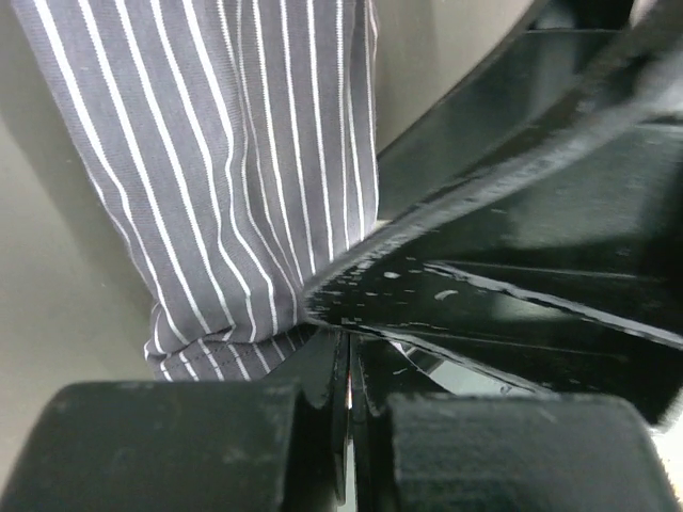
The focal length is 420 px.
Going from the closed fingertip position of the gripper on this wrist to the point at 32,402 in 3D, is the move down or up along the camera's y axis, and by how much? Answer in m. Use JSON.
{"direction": "down", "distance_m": 0.019}

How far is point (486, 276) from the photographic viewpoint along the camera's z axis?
83 millimetres

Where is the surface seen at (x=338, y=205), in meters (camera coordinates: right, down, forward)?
(-0.003, -0.017, 0.134)

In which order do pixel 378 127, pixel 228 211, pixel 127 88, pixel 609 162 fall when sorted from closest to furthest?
pixel 609 162 < pixel 127 88 < pixel 228 211 < pixel 378 127

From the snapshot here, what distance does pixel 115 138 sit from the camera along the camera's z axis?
0.298 feet

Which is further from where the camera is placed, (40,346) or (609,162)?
(40,346)

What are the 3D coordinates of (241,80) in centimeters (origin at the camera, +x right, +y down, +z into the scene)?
(-2.6, -4.3, 10.1)

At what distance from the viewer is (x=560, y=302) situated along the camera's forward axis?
0.077 m

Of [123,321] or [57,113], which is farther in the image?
[123,321]

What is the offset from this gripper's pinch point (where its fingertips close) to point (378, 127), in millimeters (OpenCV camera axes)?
(10, -66, 2)

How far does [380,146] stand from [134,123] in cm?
8.8

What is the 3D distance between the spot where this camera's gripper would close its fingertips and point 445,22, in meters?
0.114

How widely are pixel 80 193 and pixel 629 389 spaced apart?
5.19 inches

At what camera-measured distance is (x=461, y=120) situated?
0.127m

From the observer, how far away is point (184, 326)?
114 mm

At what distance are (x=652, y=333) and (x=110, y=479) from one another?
0.082 meters

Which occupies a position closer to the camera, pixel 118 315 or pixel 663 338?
pixel 663 338

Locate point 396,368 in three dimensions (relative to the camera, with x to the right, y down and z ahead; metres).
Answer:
(0.010, 0.023, 0.085)

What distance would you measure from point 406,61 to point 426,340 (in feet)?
0.342

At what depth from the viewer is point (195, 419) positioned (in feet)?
0.107

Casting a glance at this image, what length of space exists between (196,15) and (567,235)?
0.088 m

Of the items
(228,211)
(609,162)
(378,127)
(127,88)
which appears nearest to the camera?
(609,162)

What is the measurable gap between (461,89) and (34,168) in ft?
0.371

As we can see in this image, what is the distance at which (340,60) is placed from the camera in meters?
0.114

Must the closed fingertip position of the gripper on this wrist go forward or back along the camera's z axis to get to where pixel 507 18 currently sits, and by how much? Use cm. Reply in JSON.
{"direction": "forward", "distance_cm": 2.6}

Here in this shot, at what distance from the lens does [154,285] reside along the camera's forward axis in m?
0.109

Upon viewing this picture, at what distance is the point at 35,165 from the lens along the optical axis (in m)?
0.095
